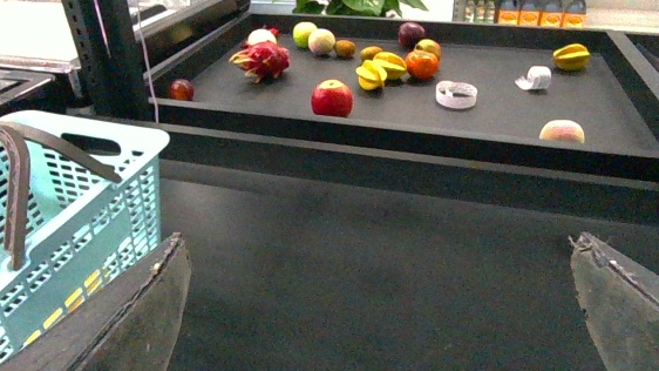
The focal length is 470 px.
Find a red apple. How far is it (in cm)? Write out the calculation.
Pixel: (332, 96)
Edges: (311, 98), (353, 98)
Apparent size = 353 - 311 = 42 px
True size ~ 9.7 cm
Distance from the camera = focal length * true size / apparent size = 470 * 9.7 / 42 = 108.5 cm
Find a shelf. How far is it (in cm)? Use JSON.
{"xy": [486, 115], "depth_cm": 108.6}
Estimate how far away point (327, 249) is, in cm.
69.8
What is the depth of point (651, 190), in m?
0.710
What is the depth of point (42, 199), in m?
0.651
